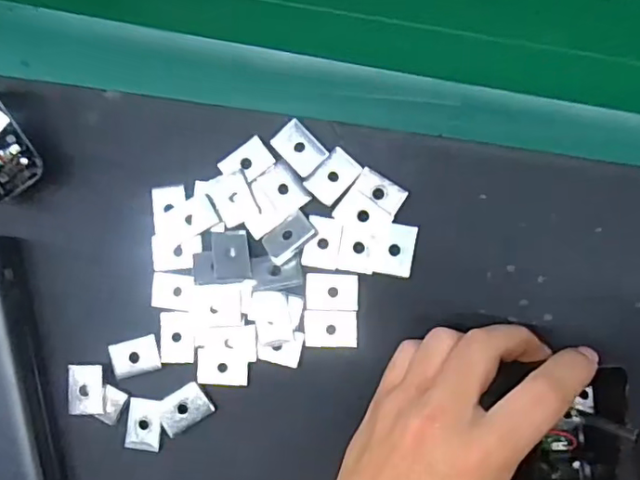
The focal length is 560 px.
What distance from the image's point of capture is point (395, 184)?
1.000 ft

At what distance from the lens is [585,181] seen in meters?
0.301

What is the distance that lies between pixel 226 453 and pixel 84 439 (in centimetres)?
8.4

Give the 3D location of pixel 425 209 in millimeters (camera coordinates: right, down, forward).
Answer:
(57, -16, 304)

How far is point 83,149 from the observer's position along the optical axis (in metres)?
0.330

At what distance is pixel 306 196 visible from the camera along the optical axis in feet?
1.020

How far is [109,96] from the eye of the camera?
328 millimetres

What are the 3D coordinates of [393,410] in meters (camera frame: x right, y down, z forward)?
(0.035, 0.083, 0.270)

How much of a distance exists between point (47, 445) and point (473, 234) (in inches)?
10.36

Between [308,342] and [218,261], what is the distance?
0.216 feet

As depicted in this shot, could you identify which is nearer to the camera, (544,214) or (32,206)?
(544,214)

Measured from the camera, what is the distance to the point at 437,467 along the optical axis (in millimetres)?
241

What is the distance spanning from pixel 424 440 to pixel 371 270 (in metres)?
0.094

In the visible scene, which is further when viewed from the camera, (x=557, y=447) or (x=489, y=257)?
(x=489, y=257)

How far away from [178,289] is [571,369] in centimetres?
20.3

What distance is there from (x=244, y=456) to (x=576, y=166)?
23.7cm

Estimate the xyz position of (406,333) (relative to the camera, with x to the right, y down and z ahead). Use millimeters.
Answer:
(46, 50, 301)

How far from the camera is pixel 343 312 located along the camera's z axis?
12.02 inches

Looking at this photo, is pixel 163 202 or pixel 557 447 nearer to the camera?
pixel 557 447

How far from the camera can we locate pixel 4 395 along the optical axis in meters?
0.302

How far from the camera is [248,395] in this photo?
1.008 feet
